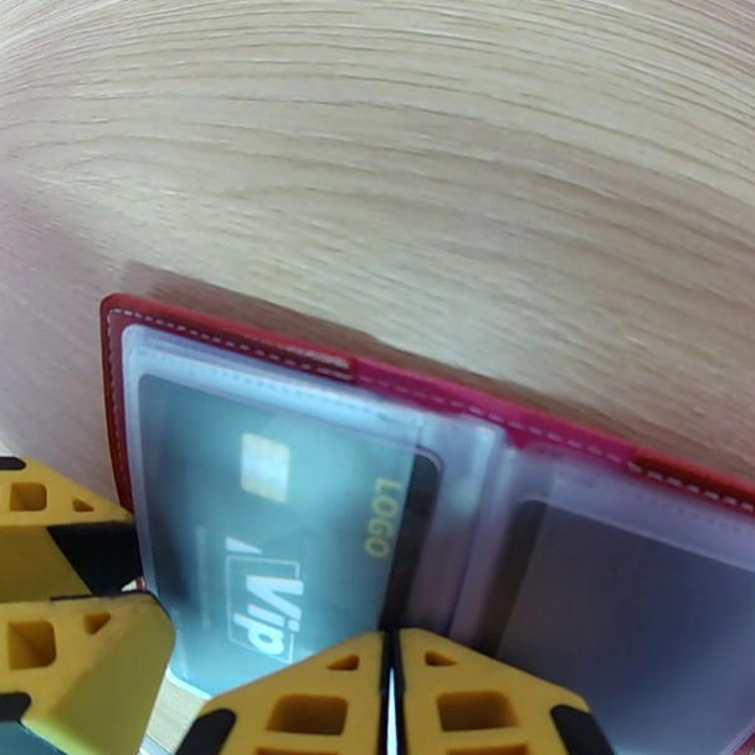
gripper to the black credit card @ (287, 520) move?? left right up down fwd back
Use millimeters.
=> left: 19 millimetres, up: 26 millimetres and forward: 8 millimetres
sideways + vertical offset from gripper axis to the card holder @ (322, 497)
Use millimeters.
=> left: 13 millimetres and up: 32 millimetres
How much more forward travel do the fingers need to be level with the card holder @ (322, 497), in millimeters?
=> approx. 7 millimetres
